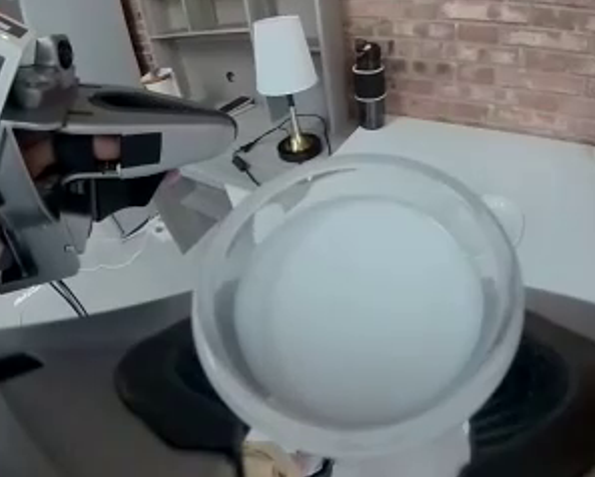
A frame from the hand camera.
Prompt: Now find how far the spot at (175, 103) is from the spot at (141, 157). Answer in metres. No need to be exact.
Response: 0.05 metres

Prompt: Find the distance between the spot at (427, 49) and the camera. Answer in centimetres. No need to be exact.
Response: 66 centimetres

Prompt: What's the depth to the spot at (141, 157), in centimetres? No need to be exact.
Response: 17 centimetres

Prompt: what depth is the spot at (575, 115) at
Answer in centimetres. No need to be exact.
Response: 54 centimetres

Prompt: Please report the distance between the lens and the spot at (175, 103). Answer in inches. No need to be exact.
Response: 8 inches

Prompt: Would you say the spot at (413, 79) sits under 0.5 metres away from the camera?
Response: no

